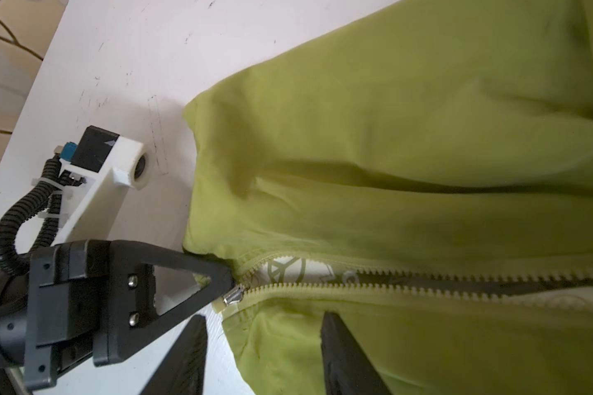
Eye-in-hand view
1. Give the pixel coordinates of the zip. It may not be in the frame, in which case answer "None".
329,283
